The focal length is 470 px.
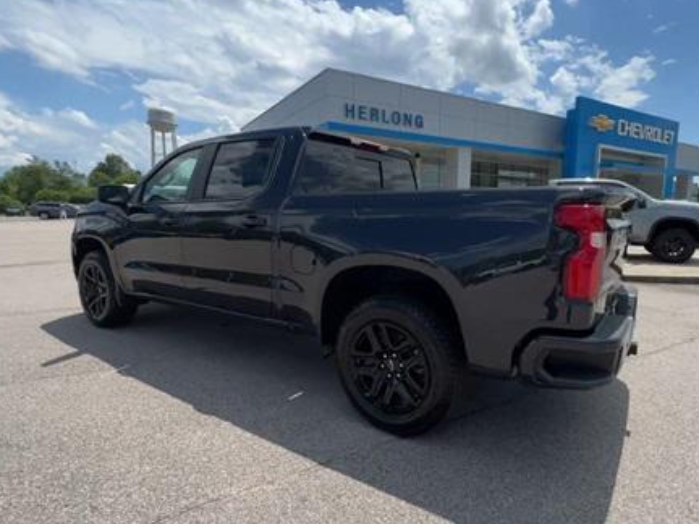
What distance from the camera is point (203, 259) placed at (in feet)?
13.2

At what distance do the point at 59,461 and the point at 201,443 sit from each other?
0.71 m

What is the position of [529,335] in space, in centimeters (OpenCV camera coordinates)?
(94, 38, 236)

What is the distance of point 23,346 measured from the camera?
477 centimetres

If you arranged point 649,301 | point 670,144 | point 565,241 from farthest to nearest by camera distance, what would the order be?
point 670,144, point 649,301, point 565,241

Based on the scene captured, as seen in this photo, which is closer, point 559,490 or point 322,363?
point 559,490

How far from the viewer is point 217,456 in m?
2.68

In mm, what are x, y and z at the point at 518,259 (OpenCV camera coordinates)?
(857, -12, 2306)

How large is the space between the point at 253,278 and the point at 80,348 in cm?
219

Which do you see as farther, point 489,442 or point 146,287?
point 146,287

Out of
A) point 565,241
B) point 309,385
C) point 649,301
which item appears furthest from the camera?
point 649,301

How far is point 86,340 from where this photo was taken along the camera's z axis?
16.3ft

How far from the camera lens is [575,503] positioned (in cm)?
215

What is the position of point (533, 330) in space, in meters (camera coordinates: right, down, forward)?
(0.95, 0.35, 2.33)

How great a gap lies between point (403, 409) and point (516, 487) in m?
0.79

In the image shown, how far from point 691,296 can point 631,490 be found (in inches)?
231

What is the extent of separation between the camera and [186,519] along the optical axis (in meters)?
2.17

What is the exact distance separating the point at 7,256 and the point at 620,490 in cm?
1461

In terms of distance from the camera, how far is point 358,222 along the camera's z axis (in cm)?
293

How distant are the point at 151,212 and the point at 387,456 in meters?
3.12

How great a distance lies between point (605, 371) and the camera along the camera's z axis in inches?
88.3

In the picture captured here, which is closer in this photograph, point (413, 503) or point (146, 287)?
point (413, 503)

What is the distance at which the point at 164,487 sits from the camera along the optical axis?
2.42m
